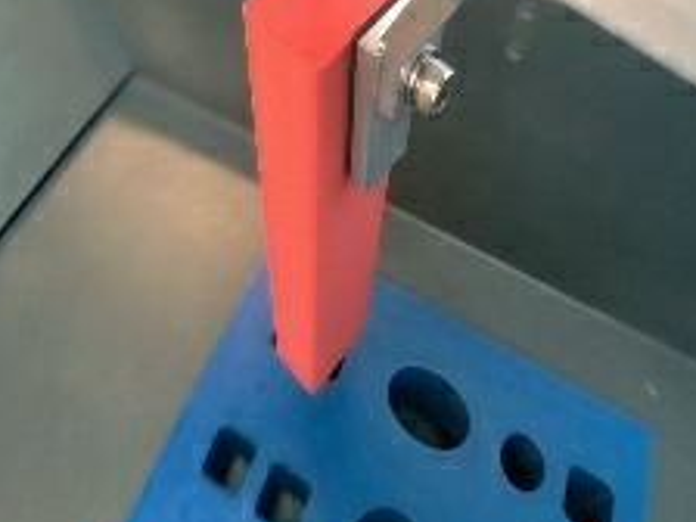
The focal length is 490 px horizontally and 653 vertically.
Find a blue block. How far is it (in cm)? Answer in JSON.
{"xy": [504, 489], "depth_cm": 24.4}
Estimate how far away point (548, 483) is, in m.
0.244
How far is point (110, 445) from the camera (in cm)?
30.8
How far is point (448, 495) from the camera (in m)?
0.243
